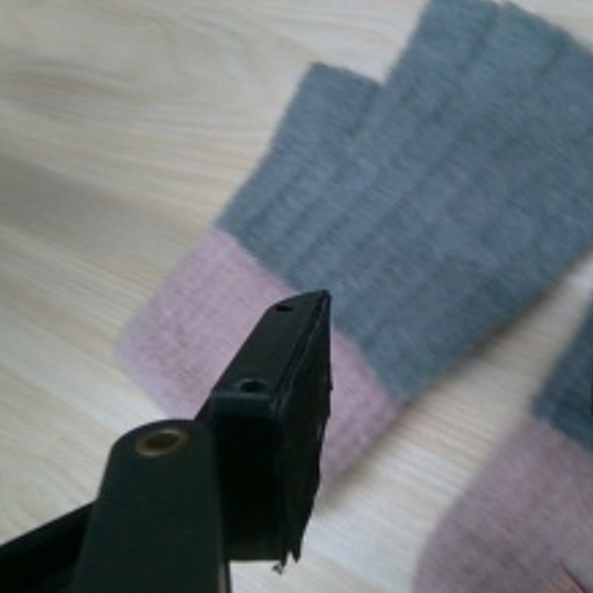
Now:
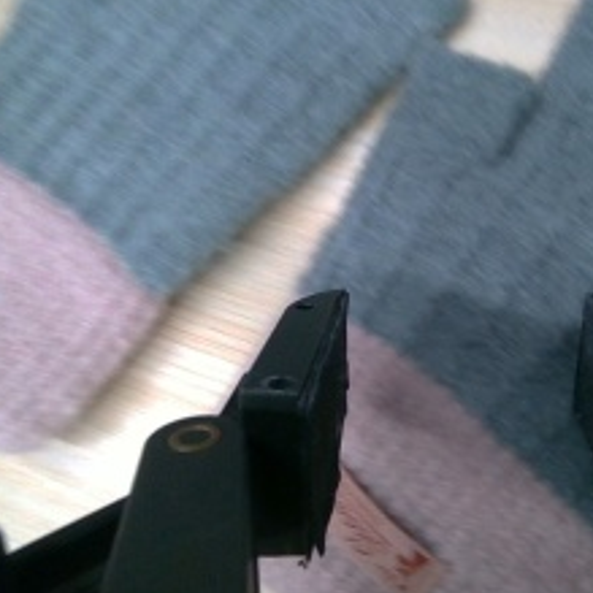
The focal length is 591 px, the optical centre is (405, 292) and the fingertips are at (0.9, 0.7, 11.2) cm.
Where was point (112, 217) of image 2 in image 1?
[360, 327]
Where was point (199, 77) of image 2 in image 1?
[440, 207]
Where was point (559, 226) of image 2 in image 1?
out of view
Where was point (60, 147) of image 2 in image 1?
[317, 261]
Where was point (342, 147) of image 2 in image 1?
[569, 280]
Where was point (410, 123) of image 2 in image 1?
out of view
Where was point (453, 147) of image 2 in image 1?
out of view
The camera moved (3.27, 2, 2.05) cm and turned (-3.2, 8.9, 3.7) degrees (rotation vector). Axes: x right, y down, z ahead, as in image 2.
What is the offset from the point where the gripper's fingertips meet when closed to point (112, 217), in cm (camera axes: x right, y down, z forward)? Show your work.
In image 1: (360, 327)
Lens distortion: small
Corrected for the turn = (360, 327) rotated by (3.2, -8.9, -3.7) degrees = (267, 300)
Disparity in x = 267 − 112 = 155 px
Pixels from centre = 267 − 405 = -138 px
Depth = (focal length × move right − pixels from centre × move ahead) / disparity = (591 × 3.27 − (-138) × 2.05) / 155 = (1932.57 − (-282.9)) / 155 = 2215.47 / 155 = 14.3 cm
Right of the camera = (x − centre x) × depth / focal length = (112 − 405) × 14.3 / 591 = -7.1 cm
Down from the camera = (y − centre y) × depth / focal length = (217 − 292) × 14.3 / 591 = -1.8 cm
Offset = (right, down, depth) − fingertips = (-7.1, -1.8, 14.3) − (0.9, 0.7, 11.2) = (-8.0, -2.5, 3.1) cm
Between the fingers? no
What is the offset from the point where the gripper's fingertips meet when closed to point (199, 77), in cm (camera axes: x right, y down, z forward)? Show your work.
In image 1: (440, 207)
Lens distortion: small
Corrected for the turn = (440, 207) rotated by (3.2, -8.9, -3.7) degrees = (341, 173)
Disparity in x = 341 − 199 = 142 px
Pixels from centre = 341 − 405 = -64 px
Depth = (focal length × move right − pixels from centre × move ahead) / disparity = (591 × 3.27 − (-64) × 2.05) / 142 = (1932.57 − (-131.2)) / 142 = 2063.77 / 142 = 14.5 cm
Right of the camera = (x − centre x) × depth / focal length = (199 − 405) × 14.5 / 591 = -5.1 cm
Down from the camera = (y − centre y) × depth / focal length = (77 − 292) × 14.5 / 591 = -5.3 cm
Offset = (right, down, depth) − fingertips = (-5.1, -5.3, 14.5) − (0.9, 0.7, 11.2) = (-6.0, -6.0, 3.3) cm
Between the fingers? no
